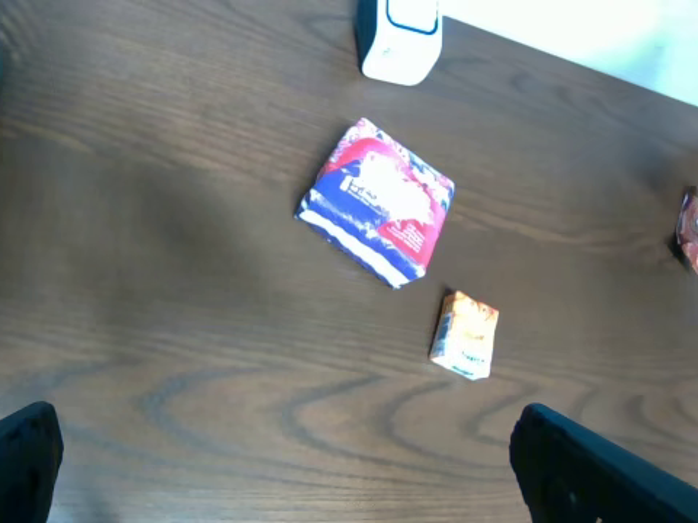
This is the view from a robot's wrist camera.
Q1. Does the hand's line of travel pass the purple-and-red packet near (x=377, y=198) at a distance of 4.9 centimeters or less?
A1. No

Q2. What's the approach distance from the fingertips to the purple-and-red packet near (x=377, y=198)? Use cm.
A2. 37.4

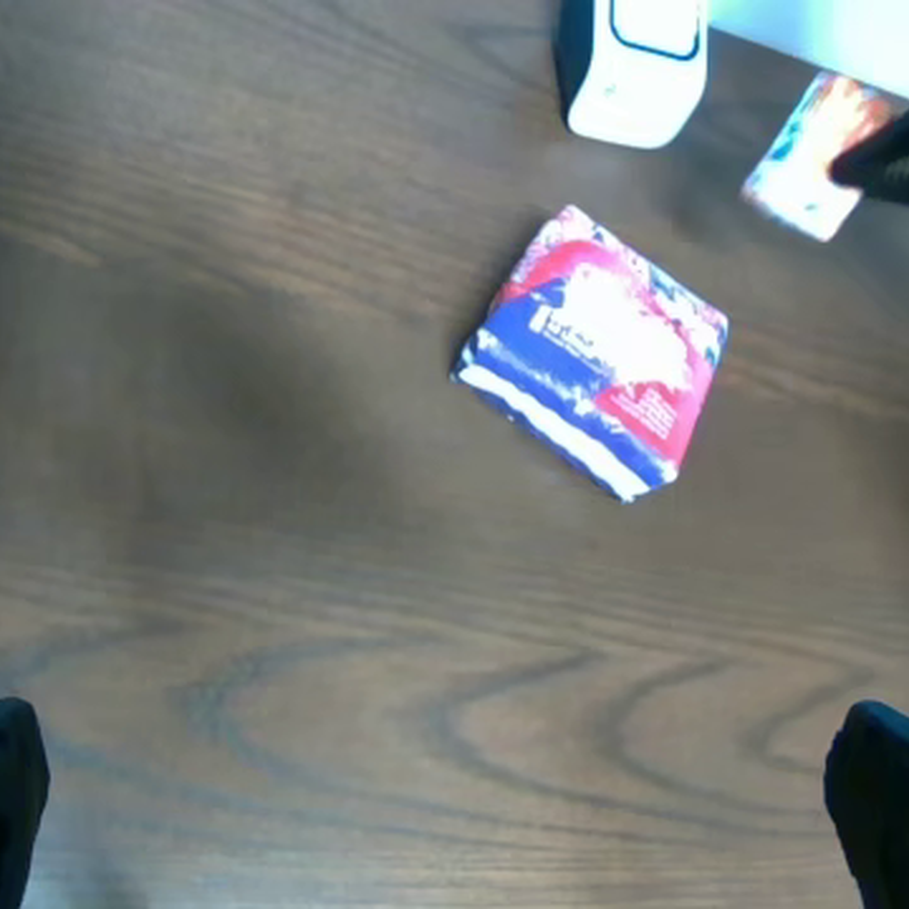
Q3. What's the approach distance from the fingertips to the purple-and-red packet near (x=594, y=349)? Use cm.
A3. 37.2

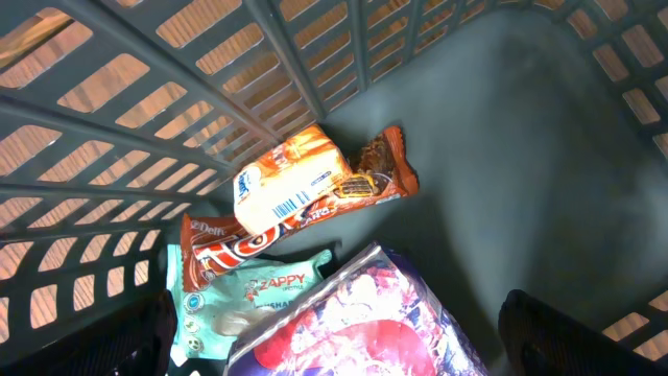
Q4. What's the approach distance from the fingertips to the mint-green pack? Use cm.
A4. 10.8

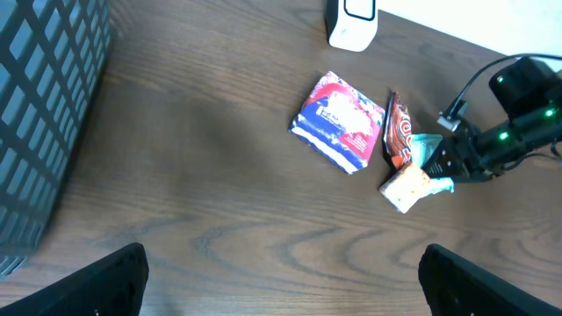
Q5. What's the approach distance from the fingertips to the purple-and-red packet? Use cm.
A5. 36.0

